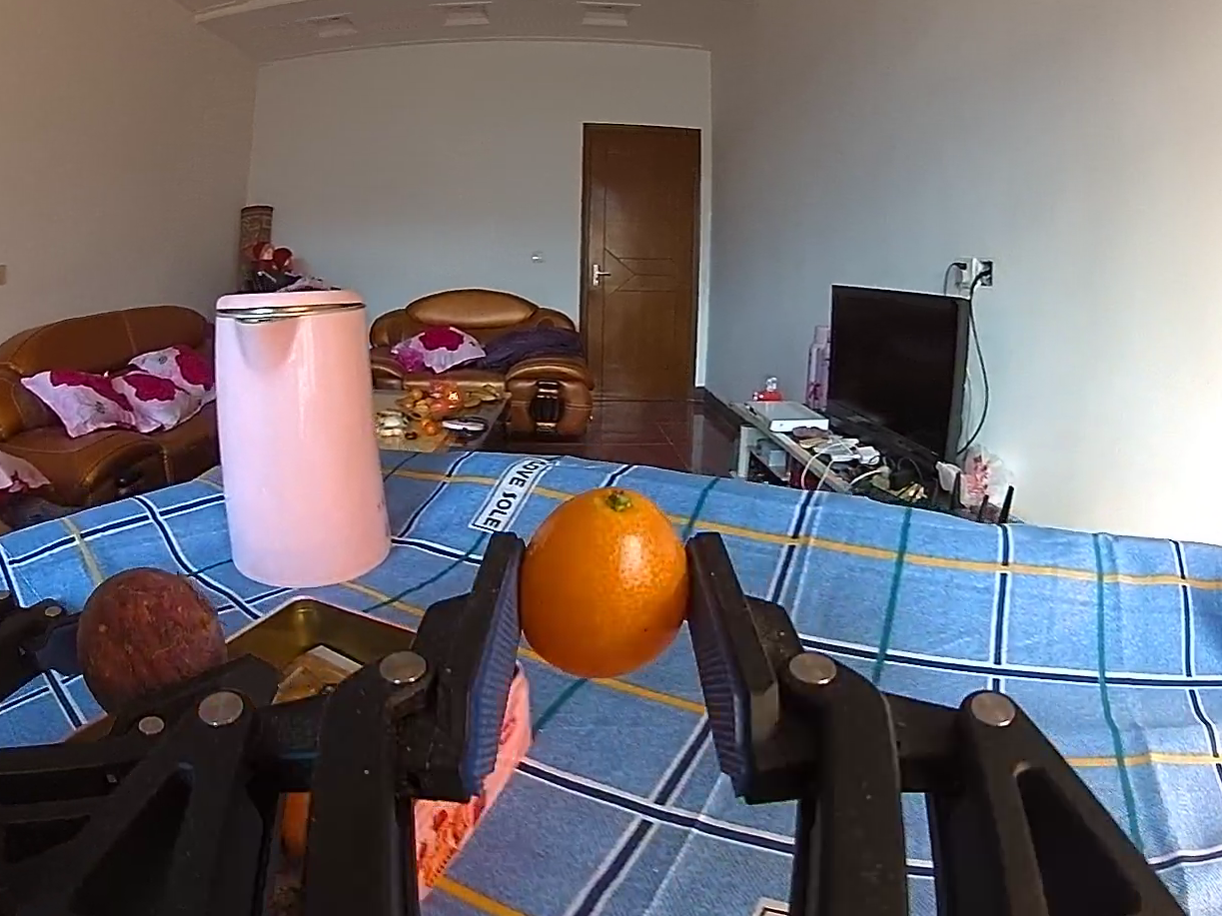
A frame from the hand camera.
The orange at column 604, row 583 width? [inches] about 1.2 inches
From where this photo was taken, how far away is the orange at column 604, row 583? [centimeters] about 10.1 centimeters
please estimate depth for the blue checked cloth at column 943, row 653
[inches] about 12.1 inches
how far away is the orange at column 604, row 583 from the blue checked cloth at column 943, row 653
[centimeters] about 32.1 centimeters
